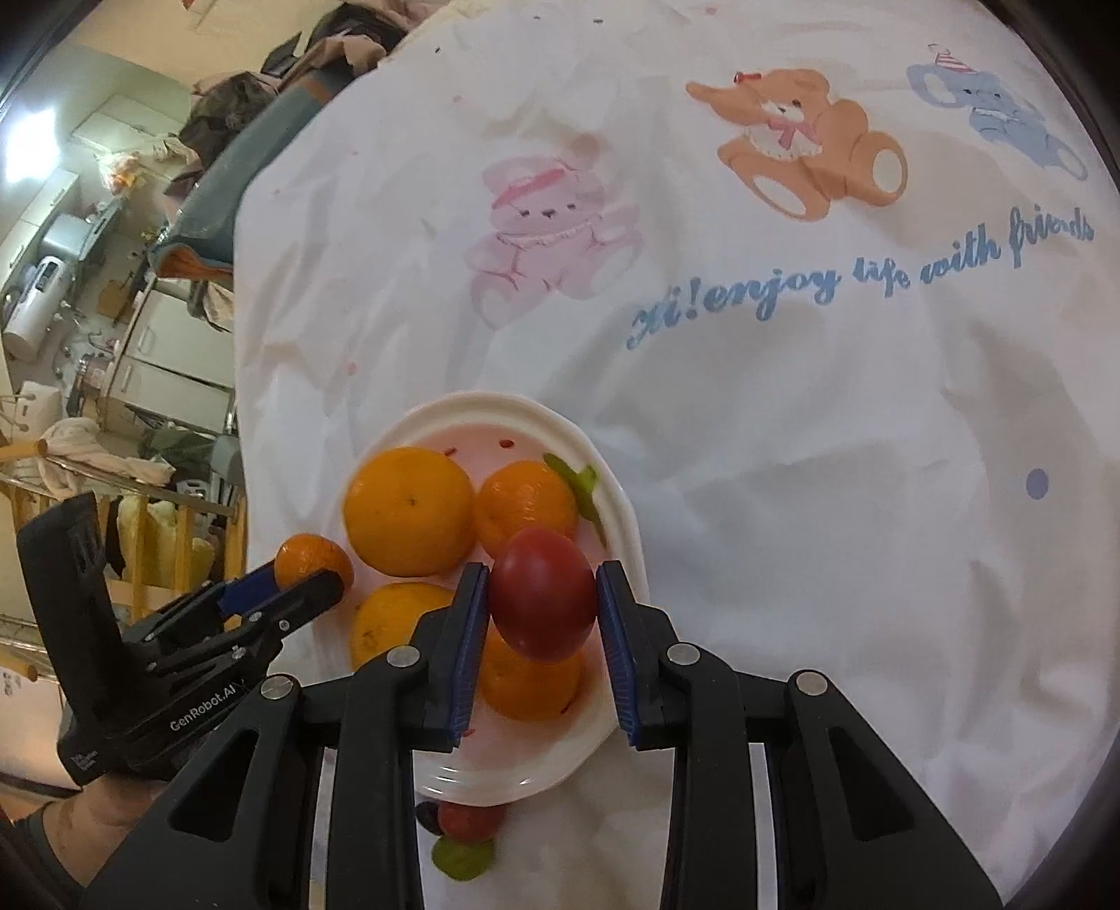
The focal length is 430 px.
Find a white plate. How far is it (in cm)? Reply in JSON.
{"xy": [503, 759], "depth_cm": 15.7}
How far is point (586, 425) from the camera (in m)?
0.187
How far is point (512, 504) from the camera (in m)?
0.164
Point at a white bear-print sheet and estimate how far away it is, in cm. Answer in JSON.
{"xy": [830, 327], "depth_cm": 12.6}
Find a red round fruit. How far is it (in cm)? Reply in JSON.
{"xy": [542, 579], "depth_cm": 10.5}
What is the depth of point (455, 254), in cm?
25.4
